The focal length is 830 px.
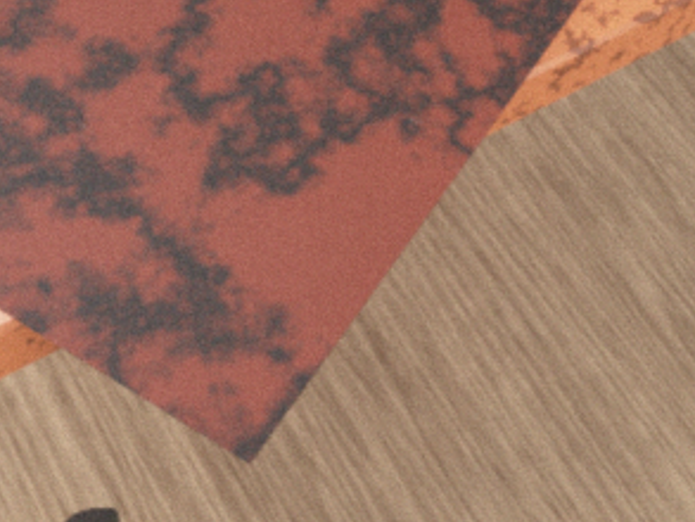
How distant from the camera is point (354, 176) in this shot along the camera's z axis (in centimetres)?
28.0

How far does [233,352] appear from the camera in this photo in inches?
9.96

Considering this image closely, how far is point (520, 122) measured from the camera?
3.693ft

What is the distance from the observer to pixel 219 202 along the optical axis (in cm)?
27.6

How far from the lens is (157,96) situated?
0.295m

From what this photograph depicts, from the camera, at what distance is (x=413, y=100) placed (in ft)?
0.966
